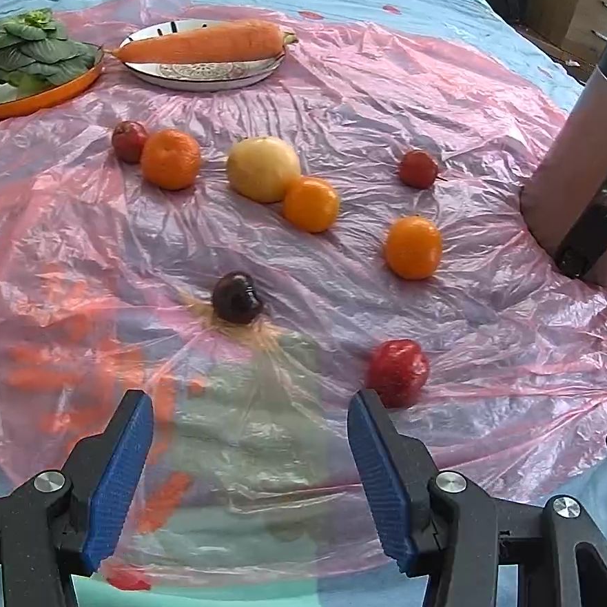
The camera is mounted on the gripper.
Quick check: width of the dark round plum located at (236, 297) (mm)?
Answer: Around 27 millimetres across.
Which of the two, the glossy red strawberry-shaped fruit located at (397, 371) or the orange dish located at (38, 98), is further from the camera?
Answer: The orange dish is further away.
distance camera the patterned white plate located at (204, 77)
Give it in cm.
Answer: That's 40.0 centimetres.
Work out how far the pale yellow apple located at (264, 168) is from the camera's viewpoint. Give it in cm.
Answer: The depth is 28.0 centimetres.
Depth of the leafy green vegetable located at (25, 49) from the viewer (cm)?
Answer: 34.4 centimetres or so.
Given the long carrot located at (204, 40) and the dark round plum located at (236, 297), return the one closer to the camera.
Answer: The dark round plum is in front.
